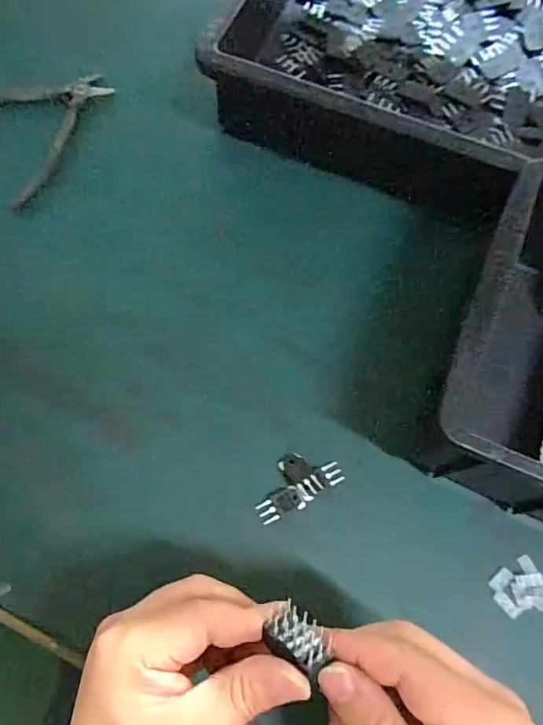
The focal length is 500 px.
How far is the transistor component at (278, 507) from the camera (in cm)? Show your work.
Endpoints: (257, 516), (303, 494)
Physical size ~ 3.3 cm
Size in the image = sqrt((303 - 257)**2 + (516 - 494)**2) = 51 px
Distance = focal length * physical size / size in the image = 500 * 3.3 / 51 = 32.4 cm
